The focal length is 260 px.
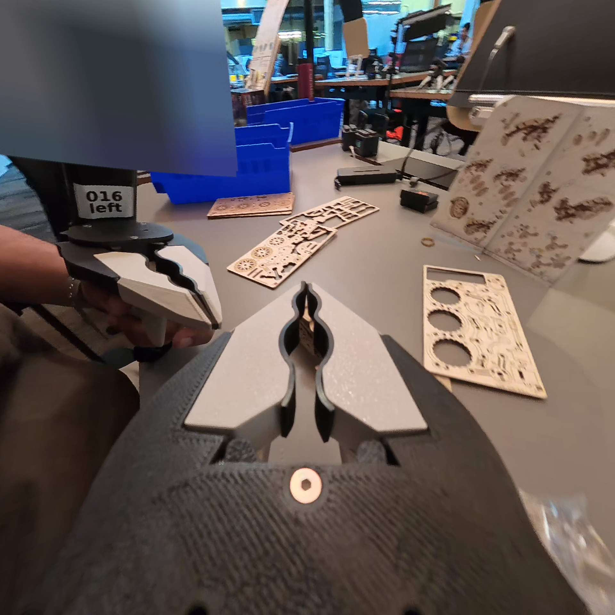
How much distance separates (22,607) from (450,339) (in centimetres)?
32.4

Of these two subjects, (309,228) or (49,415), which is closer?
(49,415)

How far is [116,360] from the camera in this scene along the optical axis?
2.413ft

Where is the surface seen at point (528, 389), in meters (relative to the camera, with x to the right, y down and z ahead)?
(0.178, 0.066, 0.207)

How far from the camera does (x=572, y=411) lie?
19.7cm

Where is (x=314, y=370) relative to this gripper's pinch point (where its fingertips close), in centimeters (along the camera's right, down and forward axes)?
(0.6, 7.3, 8.7)

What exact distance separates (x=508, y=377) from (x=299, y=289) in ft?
0.68

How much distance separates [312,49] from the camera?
1.35 m

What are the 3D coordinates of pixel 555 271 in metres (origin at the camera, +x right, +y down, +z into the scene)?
(0.280, -0.041, 0.291)

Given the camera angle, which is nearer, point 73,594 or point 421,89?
point 73,594

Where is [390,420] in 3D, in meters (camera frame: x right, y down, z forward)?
(0.021, 0.029, 0.066)

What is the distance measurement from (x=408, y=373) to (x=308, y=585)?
0.181 feet

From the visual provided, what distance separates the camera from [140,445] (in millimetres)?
60

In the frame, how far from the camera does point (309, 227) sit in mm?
433

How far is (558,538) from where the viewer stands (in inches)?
5.50

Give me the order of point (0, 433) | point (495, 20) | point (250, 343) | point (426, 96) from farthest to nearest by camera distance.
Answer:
point (426, 96)
point (495, 20)
point (0, 433)
point (250, 343)

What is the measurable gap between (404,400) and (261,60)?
1.51 m

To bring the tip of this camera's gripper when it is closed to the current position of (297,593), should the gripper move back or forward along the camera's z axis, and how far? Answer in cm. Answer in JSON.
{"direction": "back", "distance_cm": 11.5}

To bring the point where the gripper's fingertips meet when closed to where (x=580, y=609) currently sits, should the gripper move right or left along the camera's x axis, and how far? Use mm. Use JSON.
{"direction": "right", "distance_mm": 42}

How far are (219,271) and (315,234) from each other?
0.536 ft

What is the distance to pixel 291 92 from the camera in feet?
11.32

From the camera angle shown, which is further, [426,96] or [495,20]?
[426,96]

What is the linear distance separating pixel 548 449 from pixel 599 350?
0.12 meters

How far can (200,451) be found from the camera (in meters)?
0.06

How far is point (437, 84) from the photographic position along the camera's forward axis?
174.5 cm

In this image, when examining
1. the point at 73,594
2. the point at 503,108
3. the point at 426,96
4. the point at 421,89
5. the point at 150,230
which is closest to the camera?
the point at 73,594

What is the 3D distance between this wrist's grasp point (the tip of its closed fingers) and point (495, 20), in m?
0.48
